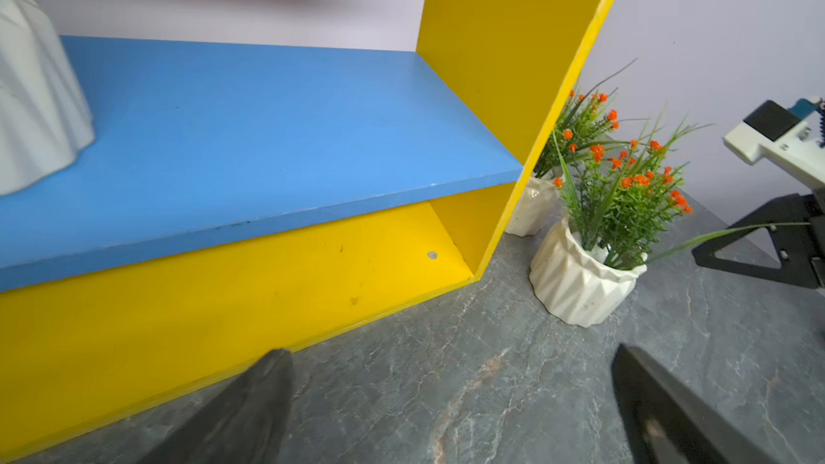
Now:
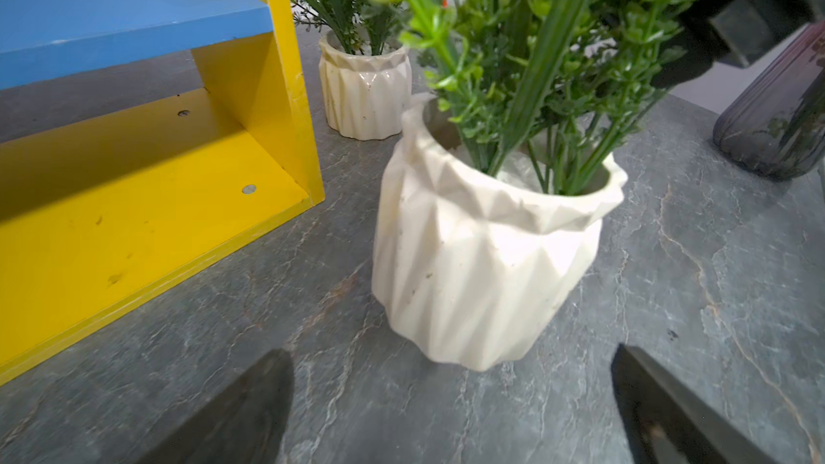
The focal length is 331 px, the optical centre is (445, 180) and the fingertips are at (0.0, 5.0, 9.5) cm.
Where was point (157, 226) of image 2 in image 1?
[375, 267]
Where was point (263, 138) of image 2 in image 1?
[446, 216]
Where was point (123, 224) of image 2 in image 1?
[356, 257]
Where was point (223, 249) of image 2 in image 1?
[413, 300]
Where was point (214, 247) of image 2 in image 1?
[409, 297]
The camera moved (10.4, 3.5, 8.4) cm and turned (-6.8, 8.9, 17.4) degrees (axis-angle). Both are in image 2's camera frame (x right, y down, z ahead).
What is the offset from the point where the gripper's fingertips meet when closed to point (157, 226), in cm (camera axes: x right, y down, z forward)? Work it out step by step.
In image 1: (375, 267)
Lens distortion: small
With the camera's turn undone = (375, 267) rotated by (6.8, -8.9, -17.4) degrees = (347, 254)
Parallax in x = 347 − 157 = 190 px
Pixels from centre = 347 − 445 = -98 px
Depth = (focal length × move right − pixels from centre × move ahead) / parallax = (331 × 10.4 − (-98) × 8.4) / 190 = (3442.4 − (-823.2)) / 190 = 4265.6 / 190 = 22.5 cm
Right of the camera ≈ -19.7 cm
Down from the camera ≈ 2.9 cm
Offset = (right, down, depth) − fingertips = (-19.7, 2.9, 22.5) − (0.0, 5.0, 9.5) = (-19.7, -2.1, 13.0) cm
Between the fingers? no
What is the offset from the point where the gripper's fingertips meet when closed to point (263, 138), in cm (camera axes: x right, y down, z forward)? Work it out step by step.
In image 1: (446, 216)
Lens distortion: small
With the camera's turn undone = (446, 216) rotated by (6.8, -8.9, -17.4) degrees = (400, 183)
Parallax in x = 400 − 263 = 137 px
Pixels from centre = 400 − 445 = -45 px
Depth = (focal length × move right − pixels from centre × move ahead) / parallax = (331 × 10.4 − (-45) × 8.4) / 137 = (3442.4 − (-378)) / 137 = 3820.4 / 137 = 27.9 cm
Right of the camera ≈ -15.5 cm
Down from the camera ≈ -3.4 cm
Offset = (right, down, depth) − fingertips = (-15.5, -3.4, 27.9) − (0.0, 5.0, 9.5) = (-15.5, -8.4, 18.4) cm
Between the fingers? no
